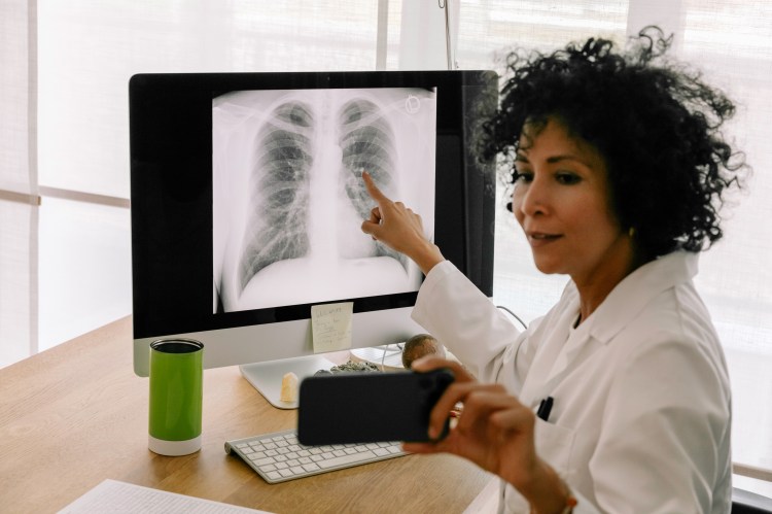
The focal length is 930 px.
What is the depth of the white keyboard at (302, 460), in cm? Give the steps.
Opposite edges: (224, 444), (404, 454)
Real size ≈ 25.6 cm
Size in pixels = √((404 − 224)² + (454 − 444)²) = 180 px
Distance from the camera = focal length × real size ÷ size in pixels = 930 × 25.6 ÷ 180 = 132.3 cm
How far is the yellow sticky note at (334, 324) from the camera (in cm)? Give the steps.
Opposite edges: (331, 303), (331, 352)
Real size ≈ 8.1 cm
Size in pixels = 352 − 303 = 49 px
Distance from the camera = focal length × real size ÷ size in pixels = 930 × 8.1 ÷ 49 = 153.7 cm
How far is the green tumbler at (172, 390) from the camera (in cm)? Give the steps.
Opposite edges: (176, 338), (174, 456)
Real size ≈ 16.6 cm
Size in pixels = √((176 − 174)² + (456 − 338)²) = 118 px
Distance from the camera = focal length × real size ÷ size in pixels = 930 × 16.6 ÷ 118 = 130.8 cm
